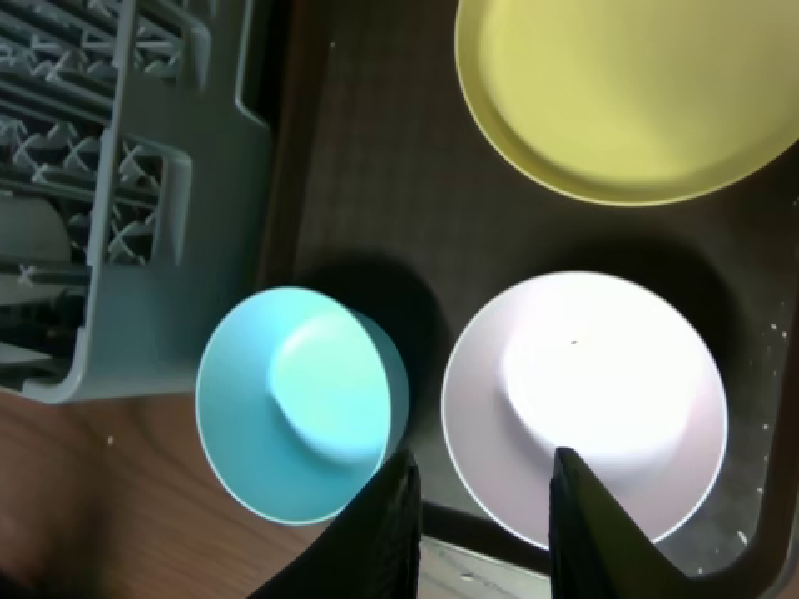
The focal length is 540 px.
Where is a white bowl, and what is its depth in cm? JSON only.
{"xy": [585, 373], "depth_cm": 26.9}
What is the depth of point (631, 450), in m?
0.261
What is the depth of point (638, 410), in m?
0.261
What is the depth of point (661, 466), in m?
0.251
